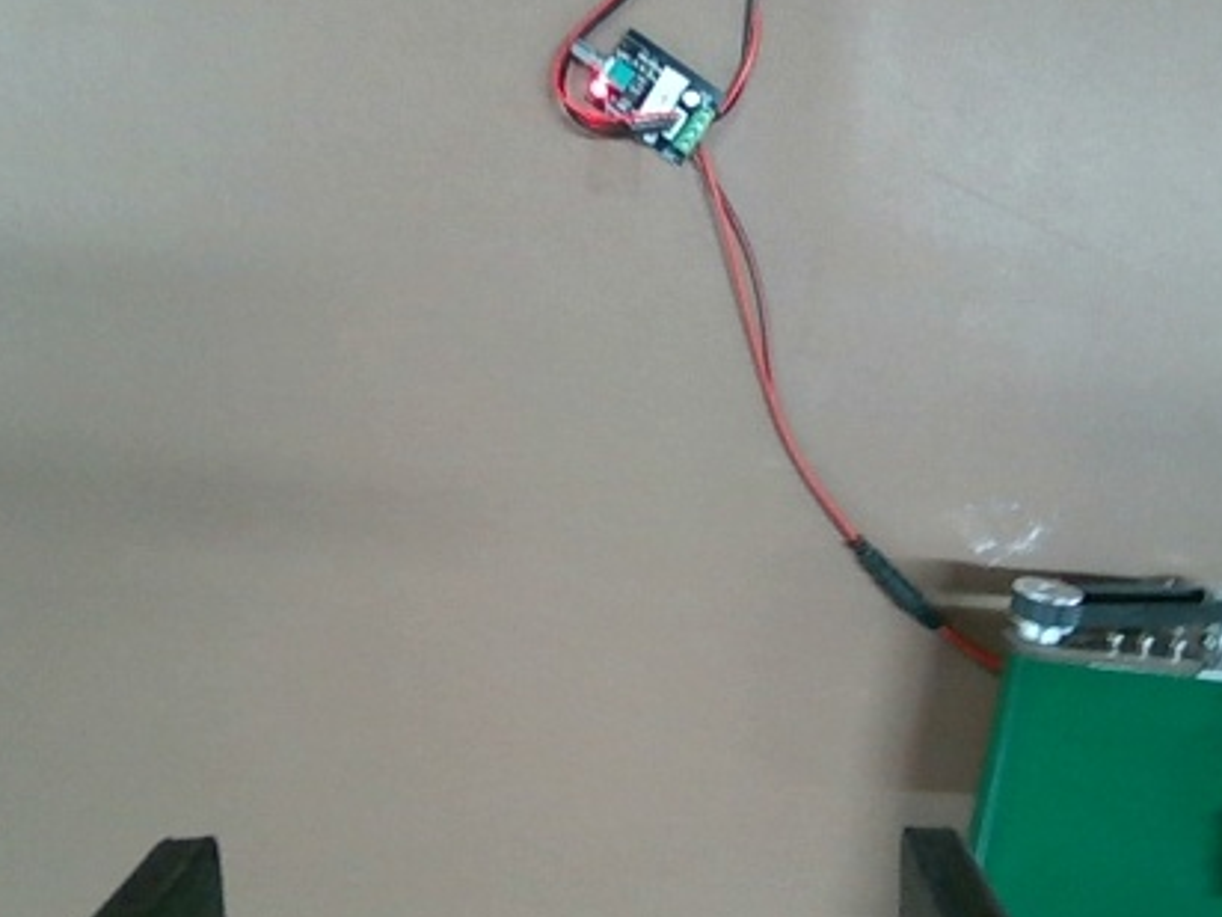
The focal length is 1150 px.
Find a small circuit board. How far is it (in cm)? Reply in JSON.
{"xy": [648, 87], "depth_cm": 47.5}
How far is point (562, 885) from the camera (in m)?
0.55
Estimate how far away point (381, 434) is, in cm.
50.3
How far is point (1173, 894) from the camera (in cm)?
50.4
